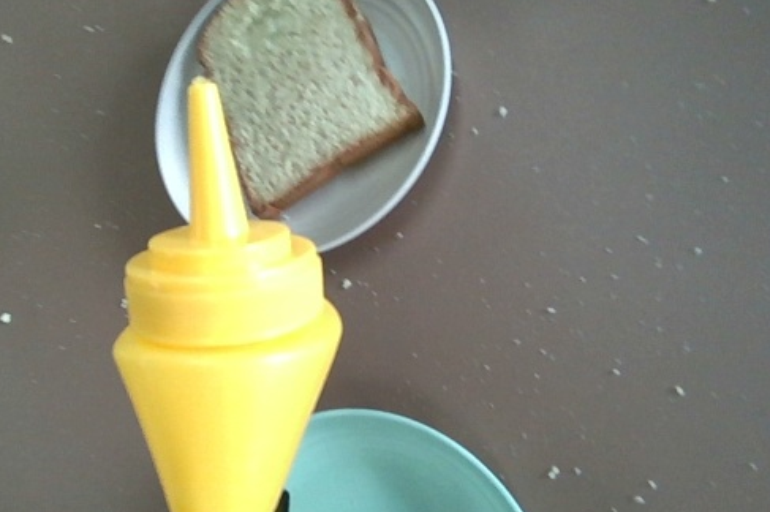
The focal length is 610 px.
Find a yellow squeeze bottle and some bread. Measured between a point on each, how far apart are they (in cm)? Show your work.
Yellow squeeze bottle: pixel (225, 350), depth ≈ 10.7 cm
Bread: pixel (313, 100), depth ≈ 36.4 cm
Gap in the image plane ≈ 13.2 cm
Depth gap = 36.4 − 10.7 = 25.7 cm
Straight-line distance = √(gap in the image plane² + depth gap²) = √(13.2² + 25.7²) = 28.9 cm
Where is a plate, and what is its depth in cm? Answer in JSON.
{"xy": [351, 203], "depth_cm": 36.6}
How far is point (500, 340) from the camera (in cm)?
32.6
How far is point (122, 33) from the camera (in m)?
0.477
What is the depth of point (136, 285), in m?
0.112
